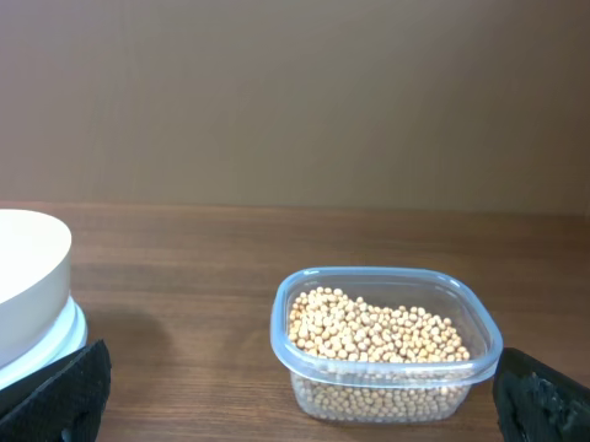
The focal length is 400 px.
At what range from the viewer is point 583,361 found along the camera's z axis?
351 mm

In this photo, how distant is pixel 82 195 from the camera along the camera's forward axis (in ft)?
2.069

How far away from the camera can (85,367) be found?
0.278 feet

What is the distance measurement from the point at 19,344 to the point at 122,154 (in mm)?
384

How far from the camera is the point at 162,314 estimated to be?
1.295ft

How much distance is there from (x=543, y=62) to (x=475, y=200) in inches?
8.68

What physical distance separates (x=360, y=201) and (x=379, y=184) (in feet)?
0.132

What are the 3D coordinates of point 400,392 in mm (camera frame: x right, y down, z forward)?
(70, 114, 263)

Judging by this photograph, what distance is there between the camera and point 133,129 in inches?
23.04

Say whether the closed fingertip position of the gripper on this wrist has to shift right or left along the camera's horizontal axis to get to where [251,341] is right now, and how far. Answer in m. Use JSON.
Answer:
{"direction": "left", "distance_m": 0.041}

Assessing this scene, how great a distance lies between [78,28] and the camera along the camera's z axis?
0.525 meters

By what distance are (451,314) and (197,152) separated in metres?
0.430

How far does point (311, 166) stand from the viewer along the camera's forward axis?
2.015 feet

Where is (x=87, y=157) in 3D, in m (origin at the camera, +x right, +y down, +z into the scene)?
(-0.312, -0.095, 0.604)

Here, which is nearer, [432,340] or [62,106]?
[432,340]

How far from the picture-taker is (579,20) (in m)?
0.524

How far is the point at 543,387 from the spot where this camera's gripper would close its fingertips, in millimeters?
50

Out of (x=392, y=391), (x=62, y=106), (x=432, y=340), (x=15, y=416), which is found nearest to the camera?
(x=15, y=416)

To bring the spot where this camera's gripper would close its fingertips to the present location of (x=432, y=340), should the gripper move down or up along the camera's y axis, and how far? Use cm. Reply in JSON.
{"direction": "down", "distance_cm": 6.0}

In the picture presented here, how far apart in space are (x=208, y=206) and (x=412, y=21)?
39.6 centimetres

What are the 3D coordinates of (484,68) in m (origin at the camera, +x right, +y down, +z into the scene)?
(0.267, -0.215, 0.551)

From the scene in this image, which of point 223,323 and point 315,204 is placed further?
point 315,204

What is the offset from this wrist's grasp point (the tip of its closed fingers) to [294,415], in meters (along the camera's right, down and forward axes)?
(-0.002, 0.111, 0.202)

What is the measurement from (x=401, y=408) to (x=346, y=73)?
43.8cm

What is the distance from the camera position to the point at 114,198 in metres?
0.634

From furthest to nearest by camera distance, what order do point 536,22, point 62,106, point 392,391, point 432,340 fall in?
point 62,106 → point 536,22 → point 432,340 → point 392,391
